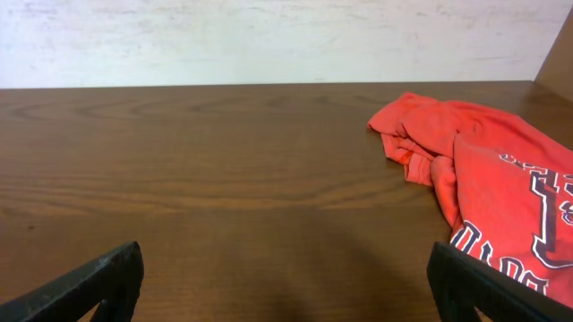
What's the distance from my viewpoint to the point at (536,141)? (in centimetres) 37.8
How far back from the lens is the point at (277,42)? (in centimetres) 55.0
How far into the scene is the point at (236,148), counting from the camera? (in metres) 0.413
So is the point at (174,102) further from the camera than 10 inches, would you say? Yes
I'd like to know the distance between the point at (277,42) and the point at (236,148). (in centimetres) 25.4
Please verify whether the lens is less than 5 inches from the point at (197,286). No
